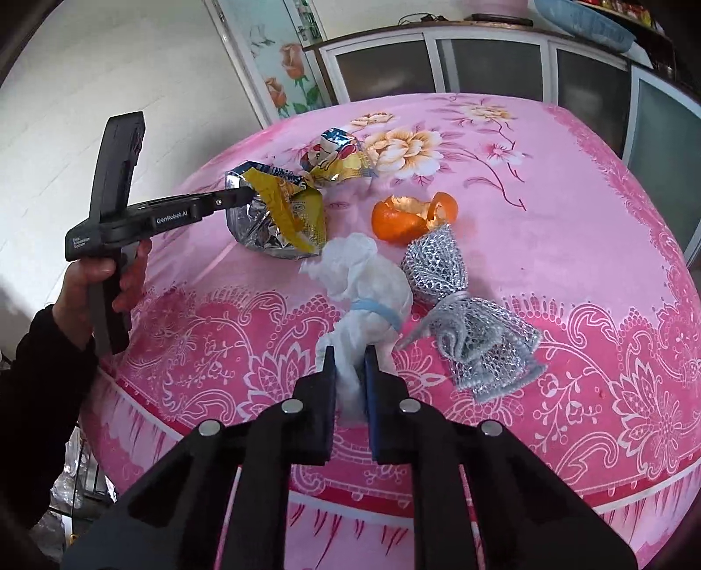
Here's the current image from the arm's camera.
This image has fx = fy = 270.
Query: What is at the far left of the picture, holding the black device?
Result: It is a person's hand, coming out of a dark sleeve.
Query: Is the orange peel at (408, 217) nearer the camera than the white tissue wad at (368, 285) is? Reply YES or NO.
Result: NO.
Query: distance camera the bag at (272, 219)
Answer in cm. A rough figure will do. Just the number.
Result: 20
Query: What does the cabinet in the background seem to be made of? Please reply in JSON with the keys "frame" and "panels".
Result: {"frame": "white metal or plastic", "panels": "frosted glass"}
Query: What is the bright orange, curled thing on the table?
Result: a piece of orange peel
